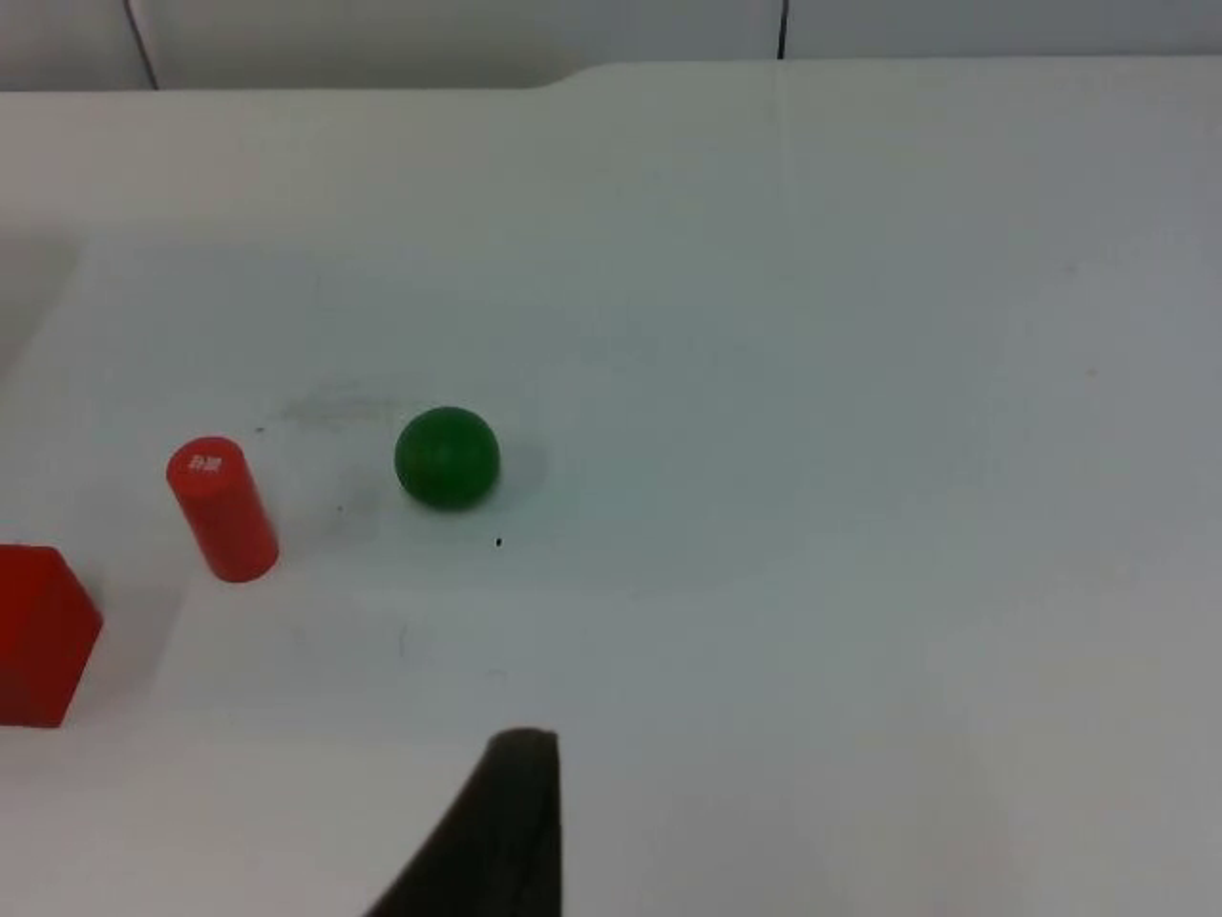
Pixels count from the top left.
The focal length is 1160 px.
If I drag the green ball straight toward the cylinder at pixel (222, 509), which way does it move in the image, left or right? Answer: left
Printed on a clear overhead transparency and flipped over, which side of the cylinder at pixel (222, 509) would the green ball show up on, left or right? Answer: left
